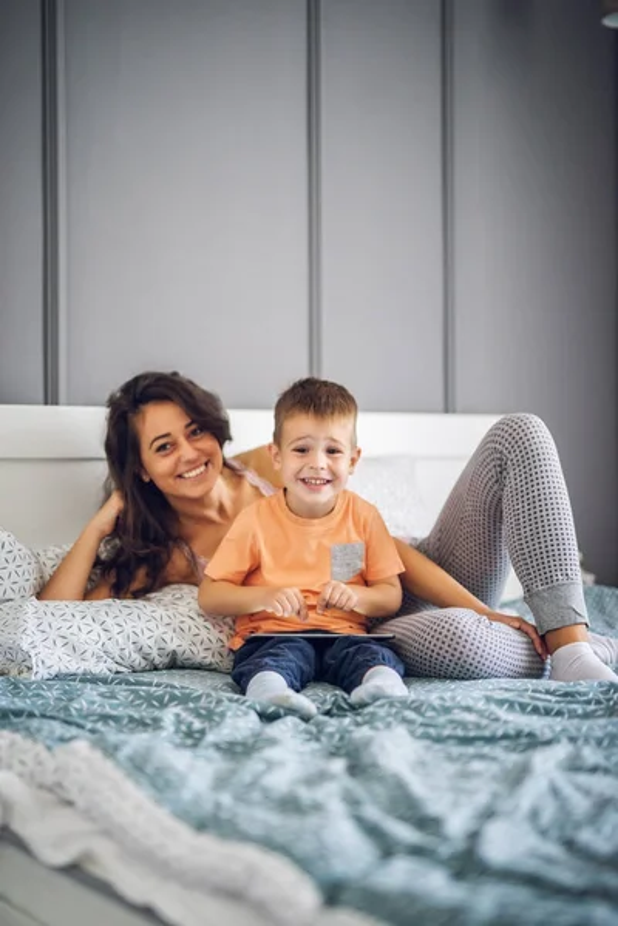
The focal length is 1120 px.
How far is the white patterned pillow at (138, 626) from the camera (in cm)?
195.6
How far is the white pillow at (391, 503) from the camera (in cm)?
274.4
